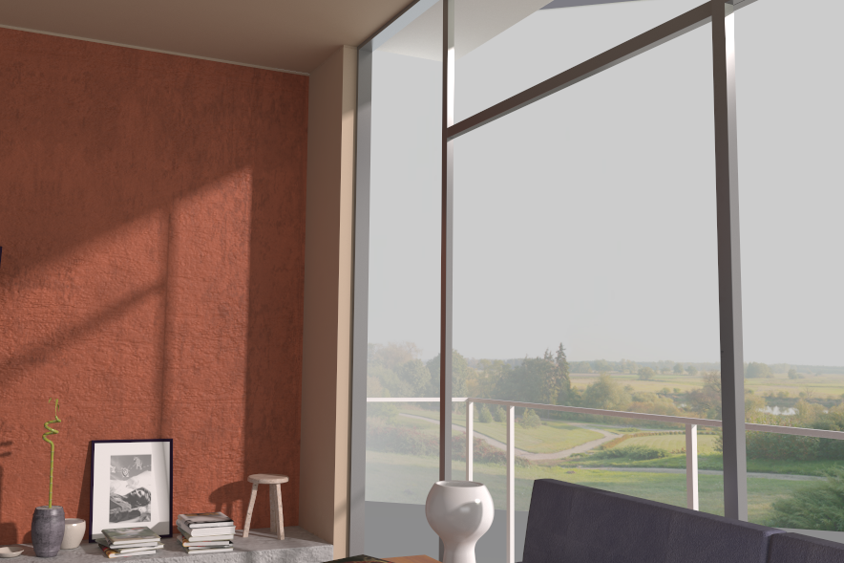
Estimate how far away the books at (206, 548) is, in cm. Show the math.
Opposite edges: (177, 541), (233, 547)
True span ~ 31.0 cm
Span in pixels = sqrt((233 - 177)**2 + (547 - 541)**2) = 56 px
Focal length ~ 850 px
Depth = focal length * true span / span in pixels = 850 * 31.0 / 56 = 470.5 cm
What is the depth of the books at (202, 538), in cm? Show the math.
Opposite edges: (180, 533), (234, 533)
True span ~ 30.0 cm
Span in pixels = 234 - 180 = 54 px
Depth = focal length * true span / span in pixels = 850 * 30.0 / 54 = 472.2 cm
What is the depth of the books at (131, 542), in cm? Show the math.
Opposite edges: (108, 546), (160, 541)
True span ~ 28.1 cm
Span in pixels = sqrt((160 - 108)**2 + (546 - 541)**2) = 52 px
Depth = focal length * true span / span in pixels = 850 * 28.1 / 52 = 459.3 cm
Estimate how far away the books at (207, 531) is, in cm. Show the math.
Opposite edges: (177, 528), (235, 530)
True span ~ 31.6 cm
Span in pixels = sqrt((235 - 177)**2 + (530 - 528)**2) = 58 px
Depth = focal length * true span / span in pixels = 850 * 31.6 / 58 = 463.1 cm
